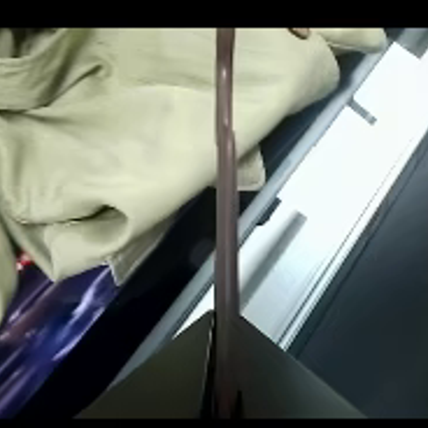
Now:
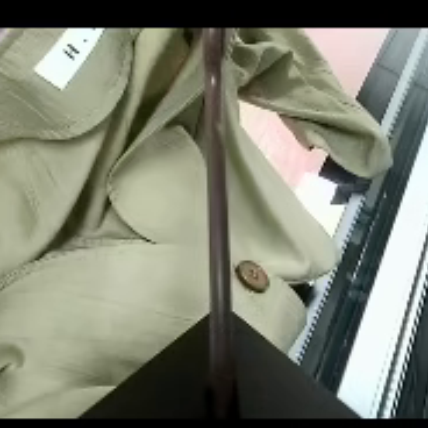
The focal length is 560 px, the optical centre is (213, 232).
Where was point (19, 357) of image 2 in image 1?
[101, 60]
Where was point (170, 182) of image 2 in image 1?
out of view
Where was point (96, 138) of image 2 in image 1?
out of view
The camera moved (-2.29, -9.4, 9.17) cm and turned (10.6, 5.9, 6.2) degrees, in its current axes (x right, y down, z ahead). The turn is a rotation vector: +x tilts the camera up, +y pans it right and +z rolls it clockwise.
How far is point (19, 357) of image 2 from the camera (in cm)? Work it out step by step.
Match in image 1: (101, 60)
Lens distortion: small
Corrected for the turn = (101, 60) rotated by (-10.6, -5.9, -6.2) degrees = (32, 181)
Disparity in y = 181 - 357 = -176 px
Pixels from centre = 181 - 232 = -51 px
Depth = (focal length * move down - pixels from centre * move ahead) / disparity = (560 * (-9.4) - (-51) * 9.17) / (-176) = (-5264 - (-467.67)) / (-176) = -4796.33 / (-176) = 27.3 cm
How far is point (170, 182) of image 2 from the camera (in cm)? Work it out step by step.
Match in image 1: out of view, so can't triangulate
Depth by eye: about 32.0 cm
